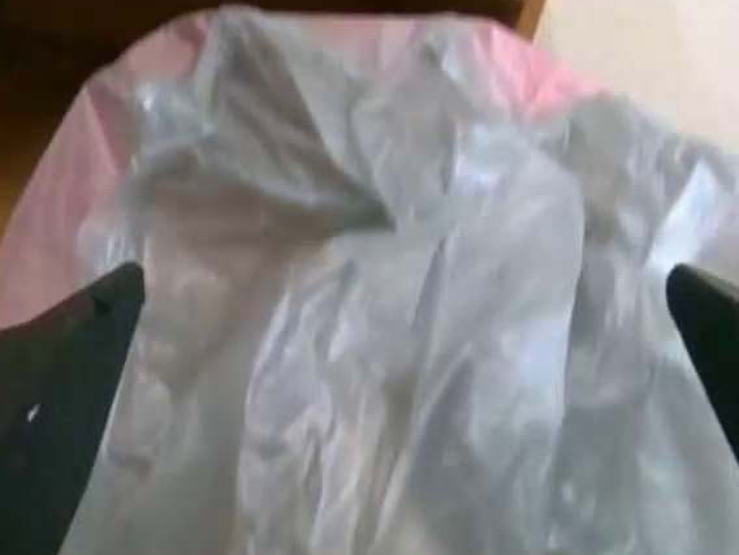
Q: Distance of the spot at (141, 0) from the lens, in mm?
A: 615 mm.
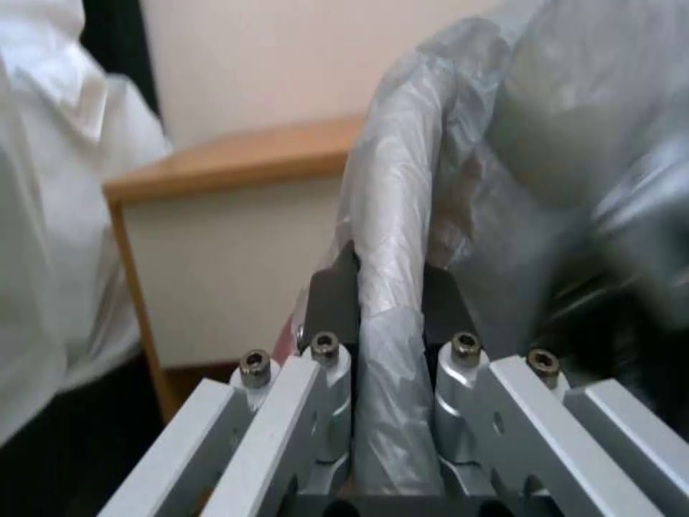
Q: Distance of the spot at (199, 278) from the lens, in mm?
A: 368 mm.
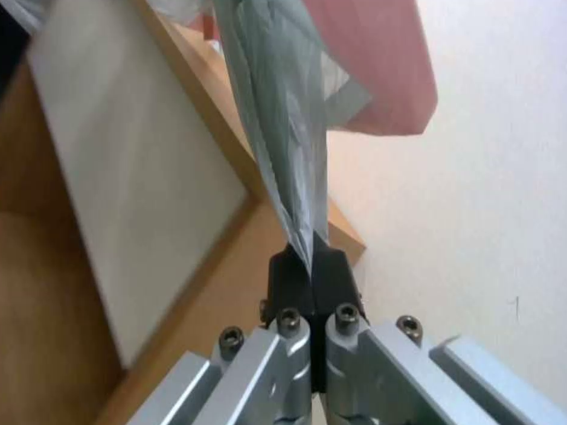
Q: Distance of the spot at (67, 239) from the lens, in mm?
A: 538 mm.
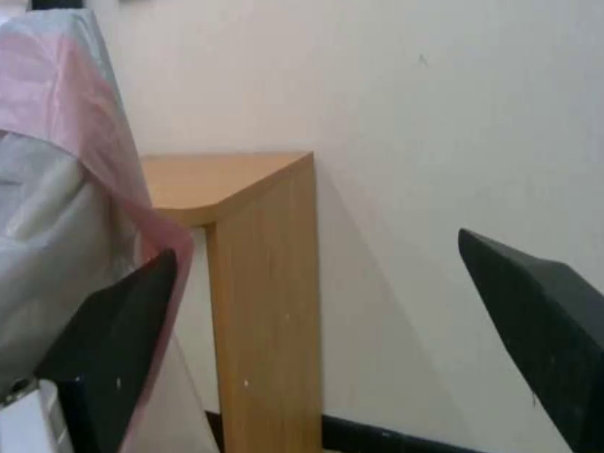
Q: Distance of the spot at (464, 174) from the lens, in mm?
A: 536 mm.
